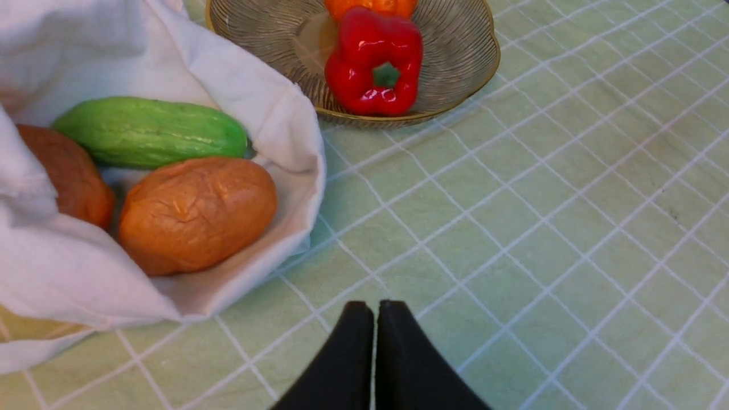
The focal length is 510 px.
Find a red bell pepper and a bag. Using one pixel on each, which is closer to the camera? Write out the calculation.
Red bell pepper: at (376, 60), depth: about 38.5 cm
Bag: at (89, 49), depth: about 31.7 cm
Compare the depths: 31.7 < 38.5
Answer: bag
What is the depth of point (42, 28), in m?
0.293
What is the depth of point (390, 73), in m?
0.392
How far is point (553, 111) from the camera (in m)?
0.484
